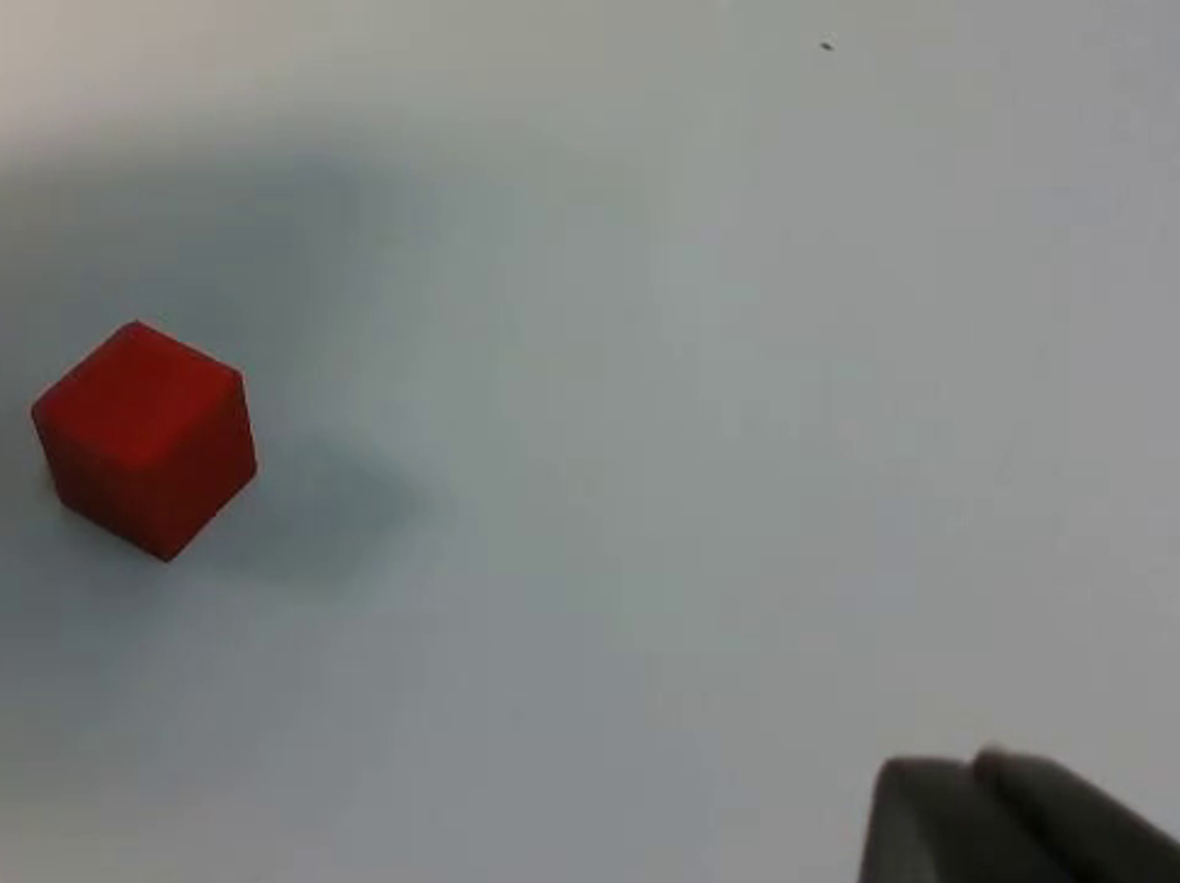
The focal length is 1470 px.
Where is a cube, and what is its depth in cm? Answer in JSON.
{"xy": [149, 440], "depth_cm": 46.2}
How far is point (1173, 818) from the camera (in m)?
0.422
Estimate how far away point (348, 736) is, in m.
0.449
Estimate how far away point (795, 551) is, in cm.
48.9
